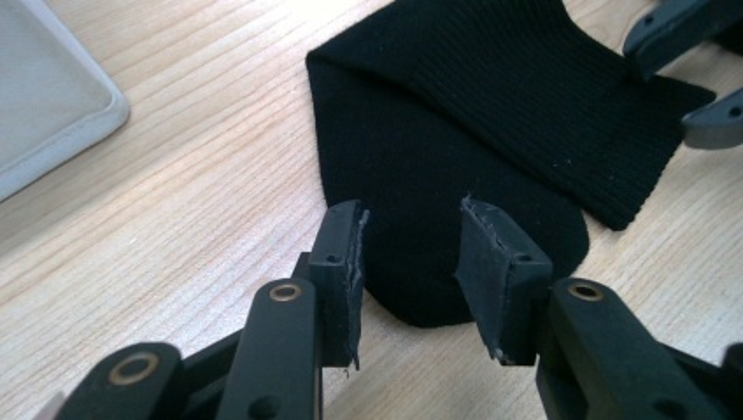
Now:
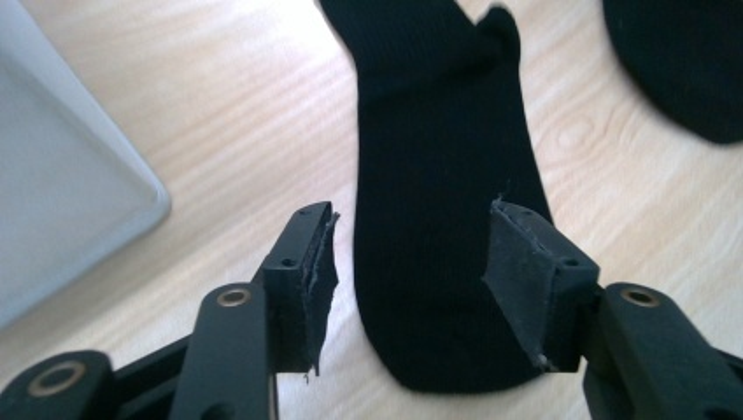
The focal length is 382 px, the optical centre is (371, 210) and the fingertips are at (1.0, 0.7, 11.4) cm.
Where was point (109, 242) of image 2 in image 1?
[57, 148]
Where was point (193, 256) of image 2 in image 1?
[155, 167]
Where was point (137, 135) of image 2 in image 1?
[90, 38]
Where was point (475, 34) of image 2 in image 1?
out of view
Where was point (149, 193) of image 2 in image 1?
[103, 95]
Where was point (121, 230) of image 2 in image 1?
[70, 134]
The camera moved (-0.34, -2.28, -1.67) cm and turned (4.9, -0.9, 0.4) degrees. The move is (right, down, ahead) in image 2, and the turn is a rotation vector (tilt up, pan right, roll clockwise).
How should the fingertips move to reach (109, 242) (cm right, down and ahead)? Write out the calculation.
In image 1: (57, 148)
Lens distortion: small
Without the rotation = (57, 148) rotated by (-4.9, 0.9, -0.4) degrees = (70, 184)
Disparity in y = 184 - 242 = -58 px
Pixels from centre = 184 - 210 = -26 px
Depth = (focal length × move down - pixels from centre × move ahead) / disparity = (382 × (-2.28) - (-26) × (-1.67)) / (-58) = (-870.96 - 43.42) / (-58) = -914.38 / (-58) = 15.8 cm
Right of the camera ≈ -11.0 cm
Down from the camera ≈ 1.3 cm
Offset = (right, down, depth) - fingertips = (-11.0, 1.3, 15.8) - (1.0, 0.7, 11.4) = (-12.0, 0.6, 4.4) cm
Between the fingers? no
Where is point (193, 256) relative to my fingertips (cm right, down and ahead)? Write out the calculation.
In image 1: (155, 167)
Lens distortion: small
Without the rotation = (155, 167) rotated by (-4.9, 0.9, -0.4) degrees = (164, 202)
Disparity in y = 202 - 256 = -54 px
Pixels from centre = 202 - 210 = -8 px
Depth = (focal length × move down - pixels from centre × move ahead) / disparity = (382 × (-2.28) - (-8) × (-1.67)) / (-54) = (-870.96 - 13.36) / (-54) = -884.32 / (-54) = 16.4 cm
Right of the camera = (x - centre x) × depth / focal length = (193 - 371) × 16.4 / 382 = -7.6 cm
Down from the camera = (y - centre y) × depth / focal length = (256 - 210) × 16.4 / 382 = 2.0 cm
Offset = (right, down, depth) - fingertips = (-7.6, 2.0, 16.4) - (1.0, 0.7, 11.4) = (-8.6, 1.3, 5.0) cm
Between the fingers? no
